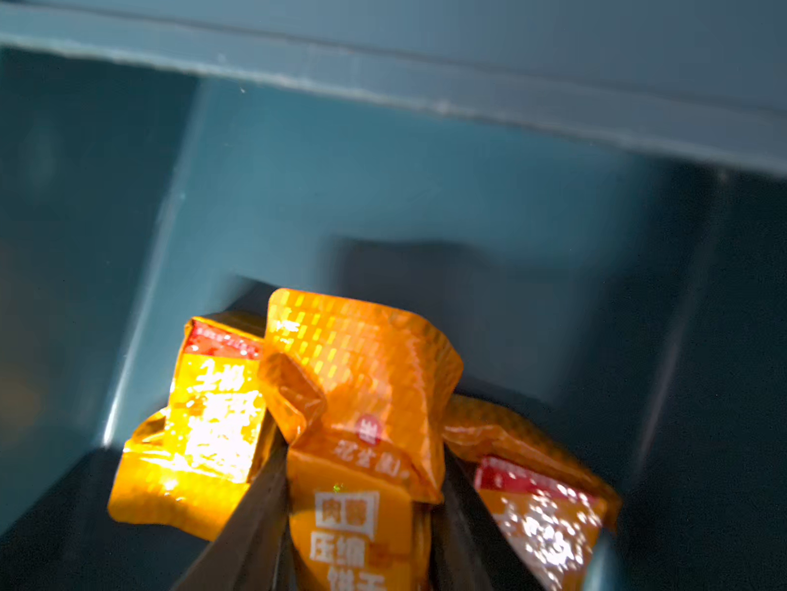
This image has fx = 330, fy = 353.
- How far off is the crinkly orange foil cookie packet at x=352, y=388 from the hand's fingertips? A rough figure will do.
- 3 centimeters
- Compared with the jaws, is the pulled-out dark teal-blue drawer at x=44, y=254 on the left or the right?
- left
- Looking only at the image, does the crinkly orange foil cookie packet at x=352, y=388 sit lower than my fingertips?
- no
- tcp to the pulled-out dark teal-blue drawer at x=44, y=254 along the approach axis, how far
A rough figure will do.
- 3 centimeters
